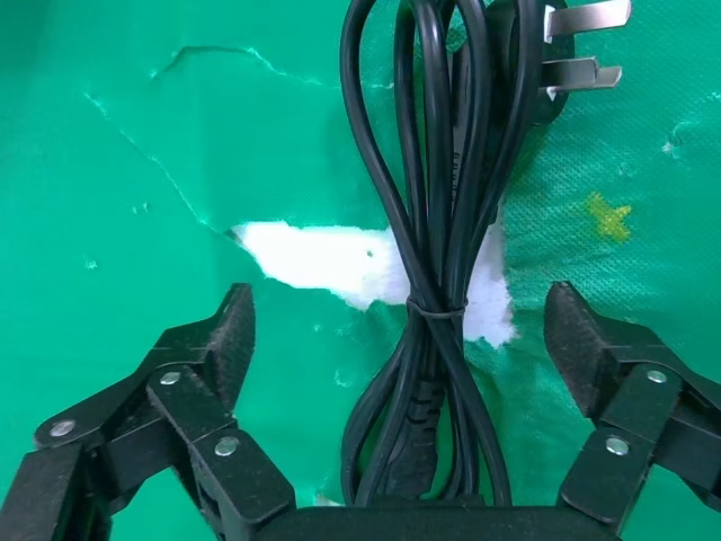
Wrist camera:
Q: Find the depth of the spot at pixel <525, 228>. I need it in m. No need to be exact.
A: 0.17m
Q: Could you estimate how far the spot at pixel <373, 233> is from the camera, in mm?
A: 189mm
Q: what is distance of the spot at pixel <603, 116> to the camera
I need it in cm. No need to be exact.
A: 16cm
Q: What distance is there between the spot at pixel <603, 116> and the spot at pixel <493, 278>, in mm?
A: 64mm
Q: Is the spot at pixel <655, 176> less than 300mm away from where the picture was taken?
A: yes
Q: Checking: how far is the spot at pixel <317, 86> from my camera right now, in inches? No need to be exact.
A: 7in
